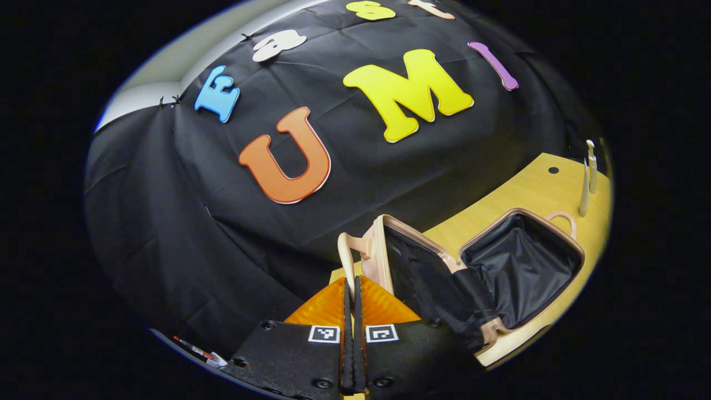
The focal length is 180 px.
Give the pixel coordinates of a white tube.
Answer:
(585,191)

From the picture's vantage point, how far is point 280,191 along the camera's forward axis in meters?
0.54

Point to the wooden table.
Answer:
(522, 191)

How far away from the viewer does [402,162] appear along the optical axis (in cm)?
49.1

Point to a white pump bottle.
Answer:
(592,166)

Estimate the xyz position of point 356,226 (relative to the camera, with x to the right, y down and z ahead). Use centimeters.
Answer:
(0.5, 8.9, 57.0)

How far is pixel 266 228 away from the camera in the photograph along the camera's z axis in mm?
564

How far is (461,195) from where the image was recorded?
519 mm

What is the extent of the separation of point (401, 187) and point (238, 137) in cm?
61.0

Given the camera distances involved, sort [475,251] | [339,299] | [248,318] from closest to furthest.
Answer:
1. [339,299]
2. [475,251]
3. [248,318]

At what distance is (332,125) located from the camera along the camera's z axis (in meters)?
0.47

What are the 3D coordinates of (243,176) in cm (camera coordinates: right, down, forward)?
(-39.3, -10.2, 52.7)

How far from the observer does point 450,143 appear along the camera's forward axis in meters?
0.46

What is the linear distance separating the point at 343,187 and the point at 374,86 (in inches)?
14.61

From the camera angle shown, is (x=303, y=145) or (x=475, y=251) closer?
(x=475, y=251)

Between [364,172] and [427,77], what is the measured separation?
420mm

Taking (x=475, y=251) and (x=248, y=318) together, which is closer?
(x=475, y=251)

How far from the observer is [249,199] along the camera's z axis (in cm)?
53.7

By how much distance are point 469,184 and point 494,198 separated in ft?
0.42

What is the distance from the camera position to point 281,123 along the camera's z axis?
0.48 metres

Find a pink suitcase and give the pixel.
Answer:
[489, 333]
